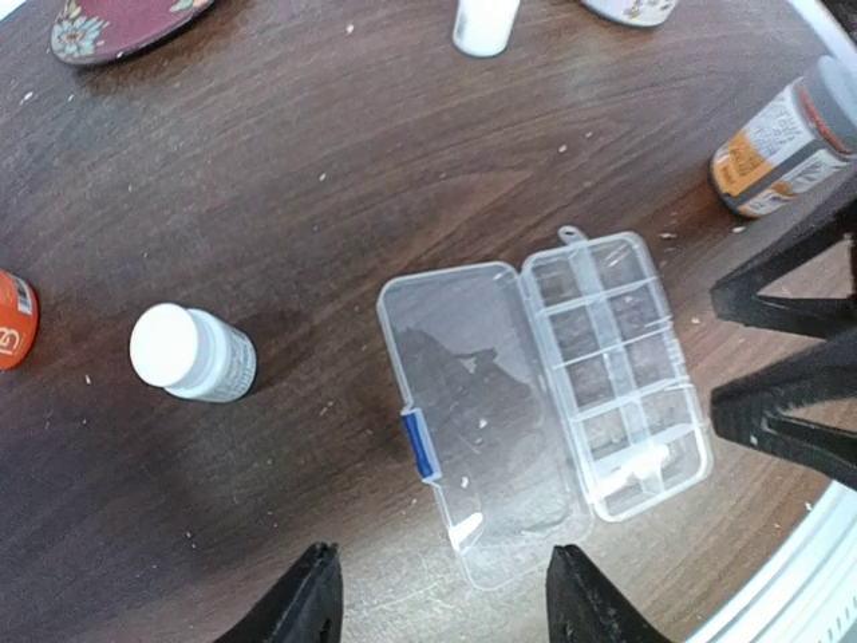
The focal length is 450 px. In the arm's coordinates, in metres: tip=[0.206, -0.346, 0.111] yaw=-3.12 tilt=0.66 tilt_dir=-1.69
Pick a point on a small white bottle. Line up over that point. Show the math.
Small white bottle: pixel (484, 20)
Where the gripper would land: (419, 506)
Offset right in the picture: about 0.027 m
Offset up in the picture: about 0.249 m
Picture right, in the arm's axes = (cos(yaw), sin(yaw)) = (cos(-3.12), sin(-3.12)) = (-1.000, -0.022)
Picture up, in the arm's axes = (-sin(yaw), cos(yaw)) = (0.022, -1.000)
Move = offset right * picture right + offset up * picture up = 0.027 * (-1.000, -0.022) + 0.249 * (0.022, -1.000) = (-0.022, -0.250) m
New position = tip + move = (0.206, -0.346) + (-0.022, -0.250) = (0.184, -0.596) m
Length of the move = sqrt((-0.022)^2 + (-0.250)^2) = 0.251 m
Already lined up (within 0.02 m)? 0.251 >= 0.02, so no
